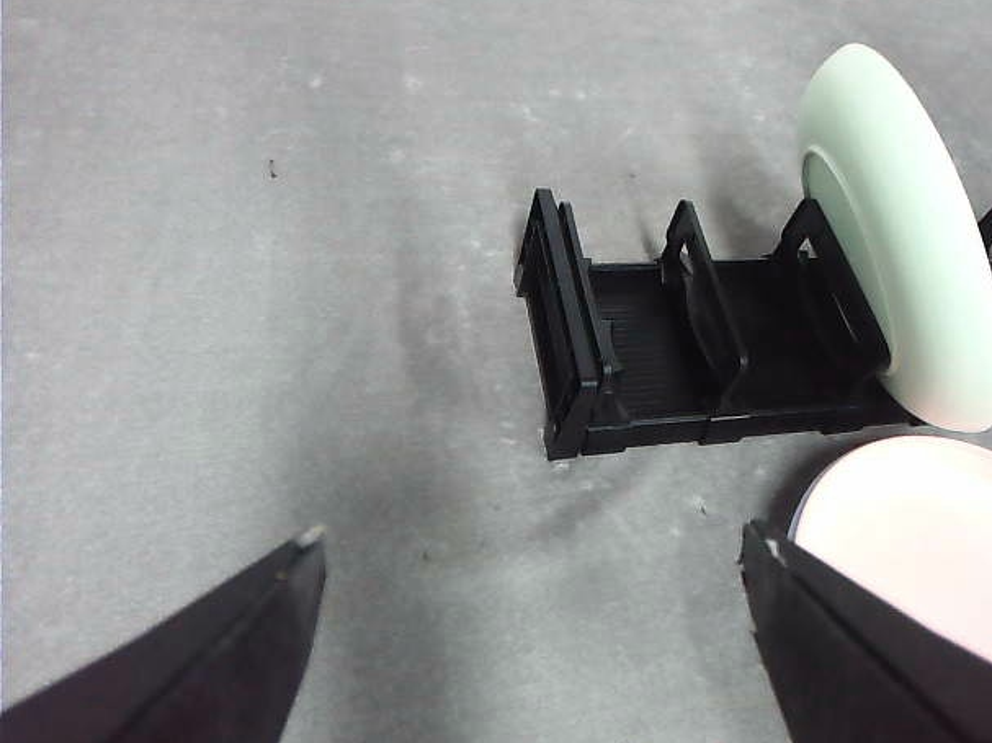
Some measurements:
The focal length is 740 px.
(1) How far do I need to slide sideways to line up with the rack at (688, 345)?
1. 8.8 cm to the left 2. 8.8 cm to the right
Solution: 2. 8.8 cm to the right
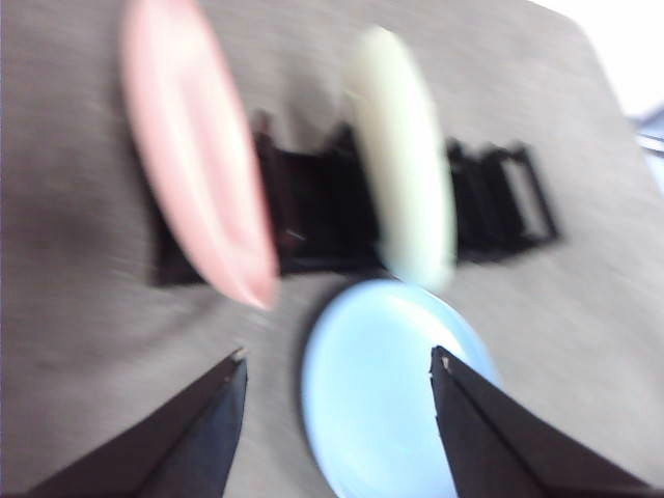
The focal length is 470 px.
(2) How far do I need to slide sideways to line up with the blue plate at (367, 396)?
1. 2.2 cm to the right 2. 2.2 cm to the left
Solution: 1. 2.2 cm to the right
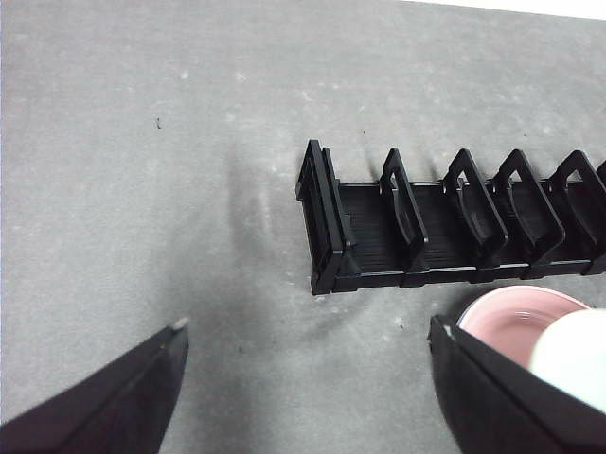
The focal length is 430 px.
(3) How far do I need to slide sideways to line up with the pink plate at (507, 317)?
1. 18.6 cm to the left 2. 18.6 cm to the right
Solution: 2. 18.6 cm to the right
